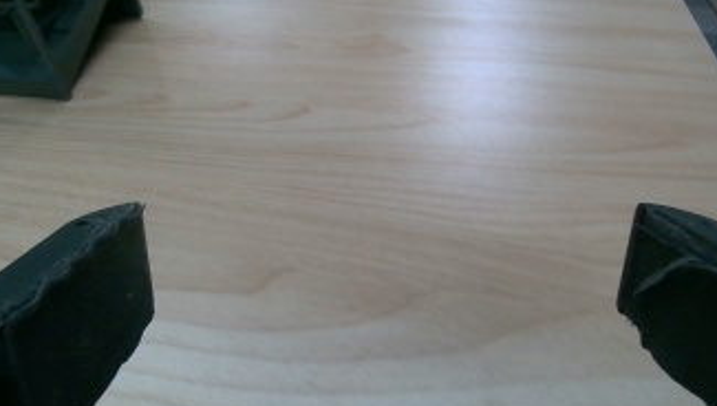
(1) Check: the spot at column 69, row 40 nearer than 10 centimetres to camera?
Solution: No.
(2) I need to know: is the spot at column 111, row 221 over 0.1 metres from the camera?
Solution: No.
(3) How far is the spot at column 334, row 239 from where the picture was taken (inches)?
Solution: 8 inches.
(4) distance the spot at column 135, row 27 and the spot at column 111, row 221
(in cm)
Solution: 29 centimetres.
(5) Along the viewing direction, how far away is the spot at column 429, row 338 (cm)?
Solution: 16 centimetres.
